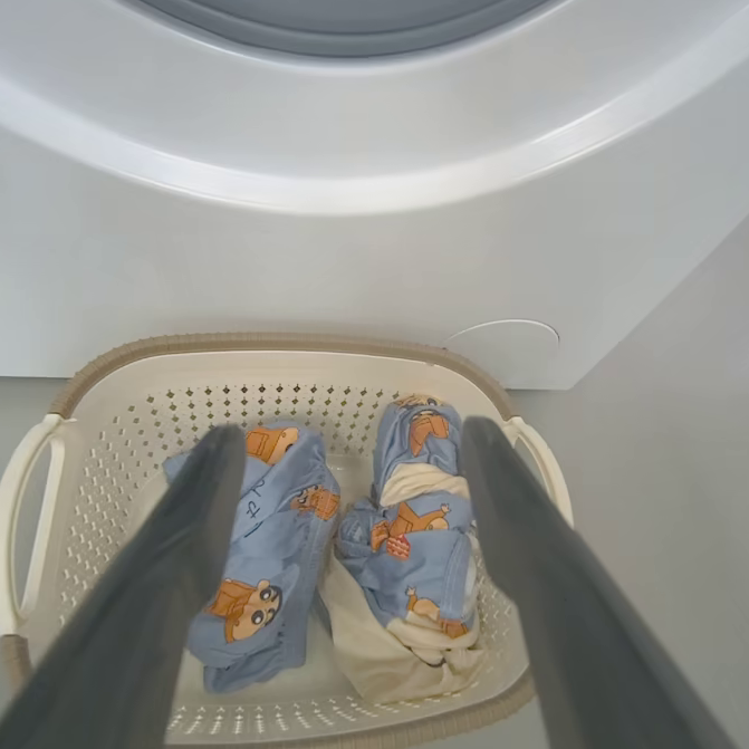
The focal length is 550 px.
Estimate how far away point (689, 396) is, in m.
0.594
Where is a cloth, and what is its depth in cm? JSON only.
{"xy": [247, 642], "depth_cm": 33.6}
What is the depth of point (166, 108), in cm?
26.1
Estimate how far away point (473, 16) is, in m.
0.238
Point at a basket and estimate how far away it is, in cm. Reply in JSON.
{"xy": [176, 385], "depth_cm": 36.9}
